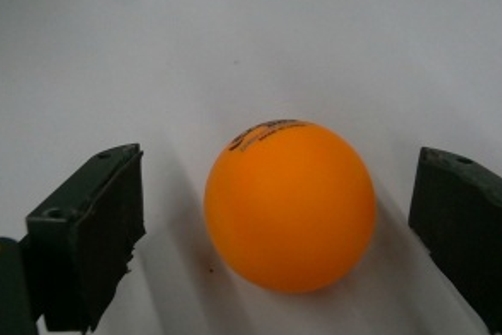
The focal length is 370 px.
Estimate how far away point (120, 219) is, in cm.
7.5
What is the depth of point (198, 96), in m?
0.131
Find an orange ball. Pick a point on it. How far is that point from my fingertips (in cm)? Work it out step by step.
Where the fingertips would meet: pixel (269, 159), depth ≈ 11.2 cm
Orange ball: pixel (289, 190), depth ≈ 7.3 cm
Ahead = object depth - fingertip depth = 7.3 - 11.2 = -3.9 cm
Right of the fingertips ≈ 0.1 cm
Down from the fingertips ≈ 0.4 cm
Straight-line distance = √(ahead² + right² + down²) = √((-3.9)² + 0.1² + 0.4²) = 3.9 cm
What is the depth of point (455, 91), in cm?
12.8
